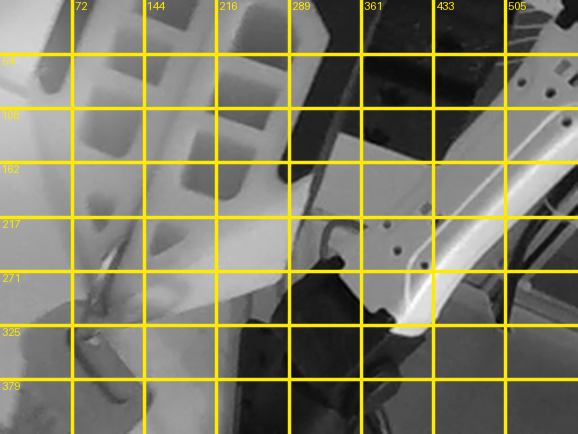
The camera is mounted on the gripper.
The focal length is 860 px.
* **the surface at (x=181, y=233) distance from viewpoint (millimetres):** 139
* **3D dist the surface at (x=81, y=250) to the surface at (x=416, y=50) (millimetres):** 86
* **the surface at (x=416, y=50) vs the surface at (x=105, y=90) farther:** surface at (x=416, y=50)
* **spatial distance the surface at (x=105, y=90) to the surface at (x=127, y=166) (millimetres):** 13
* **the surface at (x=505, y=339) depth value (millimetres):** 870
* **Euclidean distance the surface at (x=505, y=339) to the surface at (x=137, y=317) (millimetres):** 774
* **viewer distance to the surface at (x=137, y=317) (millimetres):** 143
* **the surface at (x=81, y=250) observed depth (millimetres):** 137
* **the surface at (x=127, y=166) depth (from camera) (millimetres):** 140
